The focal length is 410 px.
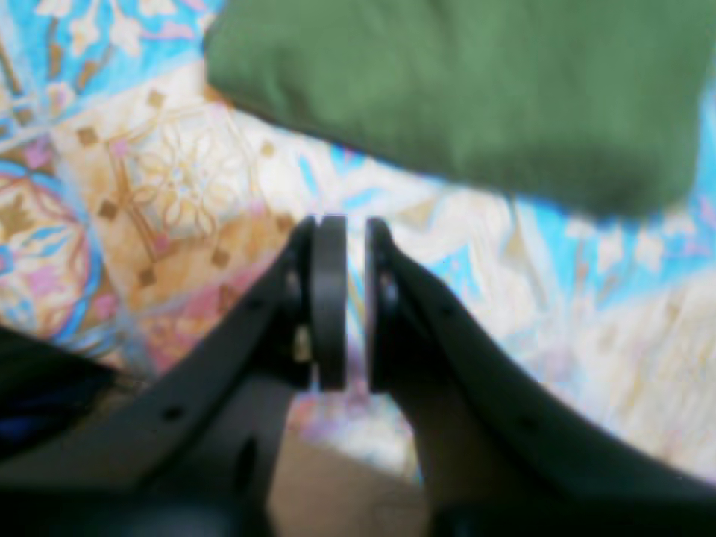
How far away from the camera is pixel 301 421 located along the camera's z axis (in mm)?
180

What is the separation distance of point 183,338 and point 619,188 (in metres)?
0.198

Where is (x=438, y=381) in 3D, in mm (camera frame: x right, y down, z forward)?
(14, 20, 73)

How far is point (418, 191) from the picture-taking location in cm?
17.6

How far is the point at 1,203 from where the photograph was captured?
0.167 meters

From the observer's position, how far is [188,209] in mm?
170

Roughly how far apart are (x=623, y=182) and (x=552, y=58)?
6.1cm

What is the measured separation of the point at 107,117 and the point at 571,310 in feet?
0.704

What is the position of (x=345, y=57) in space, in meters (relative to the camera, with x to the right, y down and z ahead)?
(-0.005, -0.086, 0.167)

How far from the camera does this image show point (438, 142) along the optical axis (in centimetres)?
17.2

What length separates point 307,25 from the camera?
6.49 inches

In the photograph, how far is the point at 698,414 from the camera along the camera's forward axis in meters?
0.189

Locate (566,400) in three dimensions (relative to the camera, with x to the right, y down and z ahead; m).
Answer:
(0.093, 0.059, 0.184)

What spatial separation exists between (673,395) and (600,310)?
0.053 m

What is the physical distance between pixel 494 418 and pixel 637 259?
0.541ft

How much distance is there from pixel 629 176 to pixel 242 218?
0.165m

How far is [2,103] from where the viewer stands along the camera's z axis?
0.536ft

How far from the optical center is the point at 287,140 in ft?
0.561
